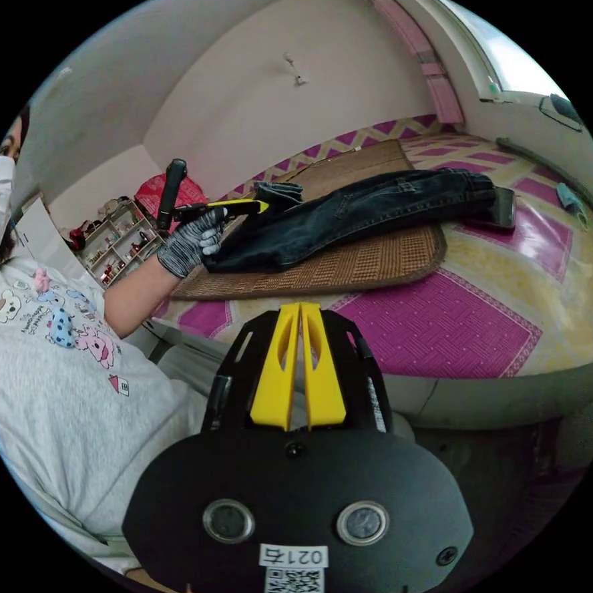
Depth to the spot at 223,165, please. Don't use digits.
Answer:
nine feet
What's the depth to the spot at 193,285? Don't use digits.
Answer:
two feet
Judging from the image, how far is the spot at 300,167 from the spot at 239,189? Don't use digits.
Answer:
four feet
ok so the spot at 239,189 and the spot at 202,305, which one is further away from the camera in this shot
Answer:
the spot at 239,189
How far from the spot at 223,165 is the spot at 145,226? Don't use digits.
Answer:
six feet
